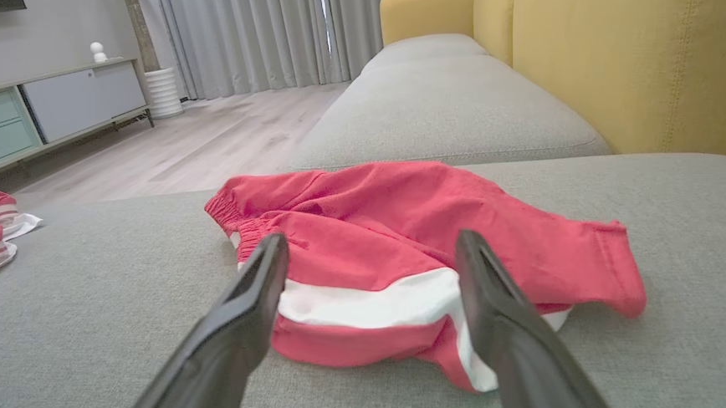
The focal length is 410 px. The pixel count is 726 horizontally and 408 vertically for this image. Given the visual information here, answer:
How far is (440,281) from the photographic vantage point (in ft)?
0.71

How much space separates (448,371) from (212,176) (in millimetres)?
1781

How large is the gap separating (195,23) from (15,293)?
409.0cm

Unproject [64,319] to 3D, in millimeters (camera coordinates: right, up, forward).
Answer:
(-226, -88, 305)

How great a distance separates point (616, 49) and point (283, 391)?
737 millimetres

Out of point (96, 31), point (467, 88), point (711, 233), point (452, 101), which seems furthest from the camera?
point (96, 31)

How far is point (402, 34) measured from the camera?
279.6 centimetres

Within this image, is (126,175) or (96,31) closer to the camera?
(126,175)

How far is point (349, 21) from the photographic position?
11.968ft

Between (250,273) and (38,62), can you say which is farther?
(38,62)

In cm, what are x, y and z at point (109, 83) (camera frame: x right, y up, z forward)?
(-165.5, 78.8, 267.4)

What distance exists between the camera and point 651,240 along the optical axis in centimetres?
29.8

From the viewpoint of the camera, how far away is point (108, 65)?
267.0 cm

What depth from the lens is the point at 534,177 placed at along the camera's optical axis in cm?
42.7

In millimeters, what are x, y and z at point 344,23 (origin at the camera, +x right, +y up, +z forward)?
(-168, 1595, 3663)

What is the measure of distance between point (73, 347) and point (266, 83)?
13.043 ft

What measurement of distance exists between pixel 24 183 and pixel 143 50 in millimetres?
1523

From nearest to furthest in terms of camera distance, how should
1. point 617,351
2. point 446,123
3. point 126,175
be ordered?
point 617,351 → point 446,123 → point 126,175

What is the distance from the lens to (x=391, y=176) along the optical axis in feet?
0.90

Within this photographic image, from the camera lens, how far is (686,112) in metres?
0.55

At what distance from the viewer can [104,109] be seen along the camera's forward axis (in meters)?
2.62

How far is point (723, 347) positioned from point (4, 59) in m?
3.25

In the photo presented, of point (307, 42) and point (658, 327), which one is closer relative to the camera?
point (658, 327)
